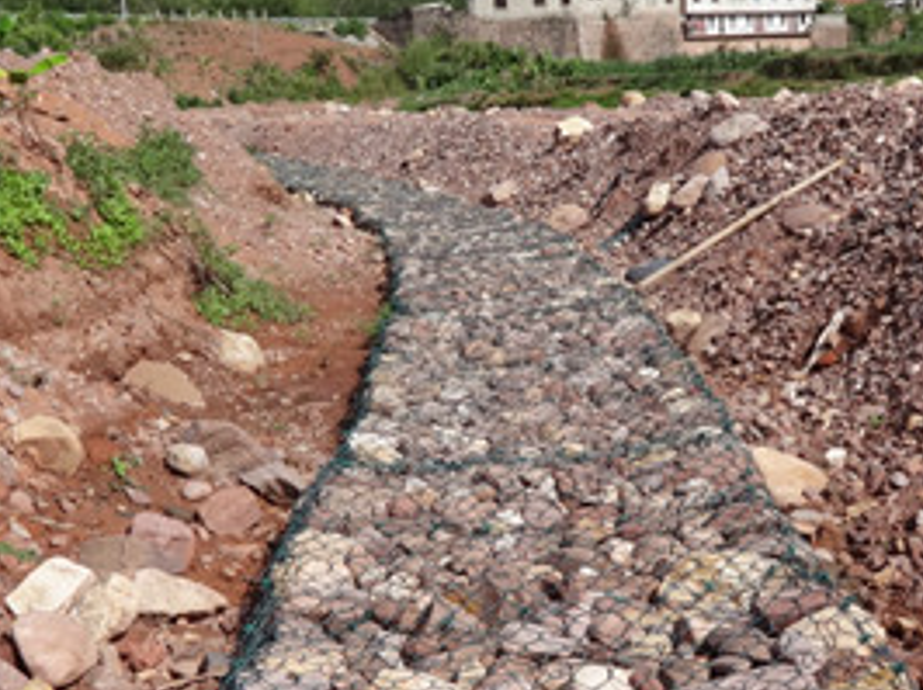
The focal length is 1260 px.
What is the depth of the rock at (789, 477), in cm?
575.0
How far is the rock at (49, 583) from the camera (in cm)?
449.2
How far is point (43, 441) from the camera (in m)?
5.609
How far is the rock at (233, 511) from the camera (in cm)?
561.5
